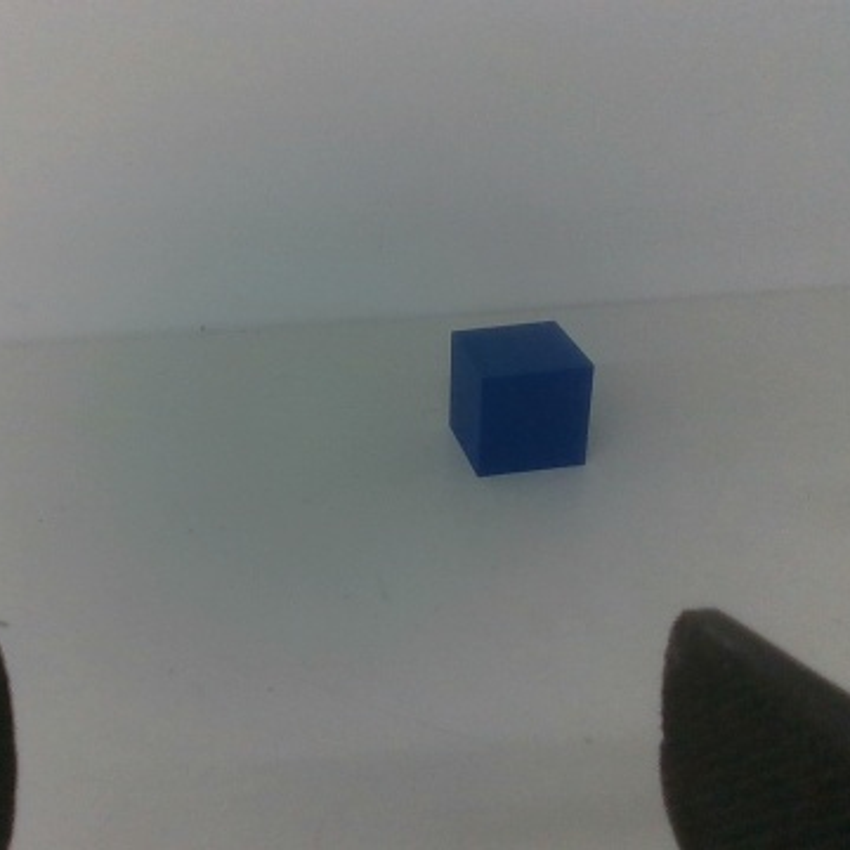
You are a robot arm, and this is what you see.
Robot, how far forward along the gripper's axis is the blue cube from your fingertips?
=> About 330 mm, forward only.
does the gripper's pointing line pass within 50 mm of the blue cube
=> no
